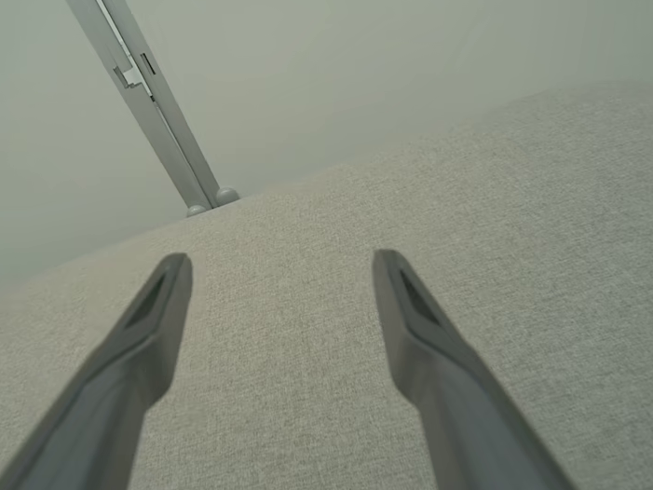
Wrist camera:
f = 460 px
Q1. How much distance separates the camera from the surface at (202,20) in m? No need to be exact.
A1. Its depth is about 0.64 metres.

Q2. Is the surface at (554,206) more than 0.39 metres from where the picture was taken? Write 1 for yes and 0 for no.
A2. 0

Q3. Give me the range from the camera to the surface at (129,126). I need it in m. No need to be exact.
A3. About 0.69 metres from the camera.

